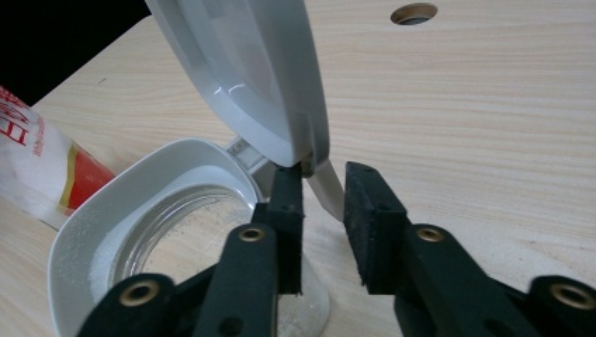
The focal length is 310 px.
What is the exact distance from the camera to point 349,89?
0.290 metres

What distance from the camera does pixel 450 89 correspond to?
9.94 inches

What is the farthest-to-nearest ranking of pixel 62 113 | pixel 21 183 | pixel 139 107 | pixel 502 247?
pixel 62 113 → pixel 139 107 → pixel 21 183 → pixel 502 247

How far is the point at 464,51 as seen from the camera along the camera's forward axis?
0.910ft

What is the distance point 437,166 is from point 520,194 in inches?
1.95

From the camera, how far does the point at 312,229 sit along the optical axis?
8.12 inches

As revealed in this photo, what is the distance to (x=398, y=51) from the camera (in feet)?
1.002

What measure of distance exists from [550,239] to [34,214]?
0.311m

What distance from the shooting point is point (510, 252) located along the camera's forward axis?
16.3cm

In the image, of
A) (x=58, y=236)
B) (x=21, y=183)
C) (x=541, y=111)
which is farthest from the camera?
(x=541, y=111)

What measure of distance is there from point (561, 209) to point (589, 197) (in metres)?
0.017

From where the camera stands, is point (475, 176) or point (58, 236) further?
point (475, 176)

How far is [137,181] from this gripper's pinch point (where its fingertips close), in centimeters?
8.1

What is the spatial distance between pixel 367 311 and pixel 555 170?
0.143 m

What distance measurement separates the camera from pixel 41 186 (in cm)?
19.3

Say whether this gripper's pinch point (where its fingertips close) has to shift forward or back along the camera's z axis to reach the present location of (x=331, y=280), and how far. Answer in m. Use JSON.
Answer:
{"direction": "forward", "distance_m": 0.069}

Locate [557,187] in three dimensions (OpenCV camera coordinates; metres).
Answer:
(0.152, 0.011, 0.178)

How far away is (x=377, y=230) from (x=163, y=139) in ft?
0.989

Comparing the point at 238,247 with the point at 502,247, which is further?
the point at 502,247

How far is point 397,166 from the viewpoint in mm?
219

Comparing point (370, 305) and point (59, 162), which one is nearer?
point (370, 305)

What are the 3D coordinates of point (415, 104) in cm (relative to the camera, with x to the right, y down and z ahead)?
(9.8, -5.3, 25.2)

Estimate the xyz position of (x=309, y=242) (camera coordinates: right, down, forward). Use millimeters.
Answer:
(8, 49, 201)

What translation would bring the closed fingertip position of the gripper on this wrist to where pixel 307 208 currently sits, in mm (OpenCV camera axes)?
(-2, 22, 106)

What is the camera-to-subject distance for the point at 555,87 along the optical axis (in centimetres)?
22.3

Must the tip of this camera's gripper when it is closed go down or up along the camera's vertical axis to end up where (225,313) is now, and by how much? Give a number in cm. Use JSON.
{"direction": "down", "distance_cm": 1.6}

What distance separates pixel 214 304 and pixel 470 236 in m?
0.169
